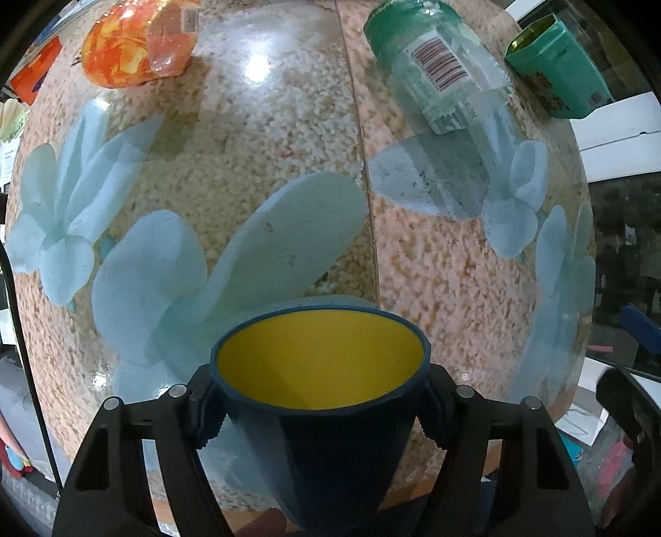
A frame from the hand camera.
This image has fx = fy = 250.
<question>what depth is point 369,422 at
No need to be exact. Reply in plain English.</question>
<answer>The distance between the lens and point 369,422 is 61 mm.</answer>
<question>Can you tell how far point 516,140 is from the camera? No need to be exact. Reply in plain English.</question>
<answer>From where the picture was taken, point 516,140 is about 146 mm away.</answer>
<question>whether point 218,224 is farther from the viewer than the blue cup at 326,413</question>
<answer>Yes</answer>
<question>Camera-to-point 389,267 range? No need to be exact. Reply in plain English.</question>
<answer>The distance between the camera and point 389,267 comes out to 133 mm.</answer>
<question>How much depth separates point 454,87 from point 156,112? No need to be exact. Reply in plain English.</question>
<answer>Relative to point 454,87, point 156,112 is further back by 22 mm.</answer>
<question>Where along the depth axis is point 487,325, counting from the camera? No need to be exact. Reply in plain English.</question>
<answer>In this image, the depth of point 487,325 is roughly 149 mm.</answer>
<question>So how far is the blue cup at 326,413 from point 454,87? No need to be exact. Reply in plain English.</question>
<answer>Taking depth into account, the blue cup at 326,413 and point 454,87 are 139 mm apart.</answer>
<question>distance point 487,325 and point 218,224
No need to be exact. Reply in plain English.</question>
<answer>Point 218,224 lies at a distance from point 487,325 of about 181 mm.</answer>
